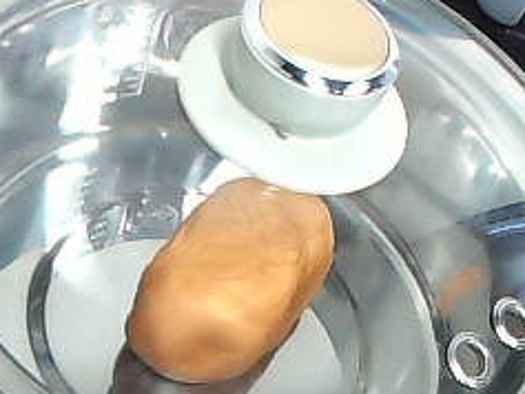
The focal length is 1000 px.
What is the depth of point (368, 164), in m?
0.287
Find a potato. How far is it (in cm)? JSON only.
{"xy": [227, 291], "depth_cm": 33.4}
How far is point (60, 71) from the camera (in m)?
0.368
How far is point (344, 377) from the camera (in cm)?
42.5
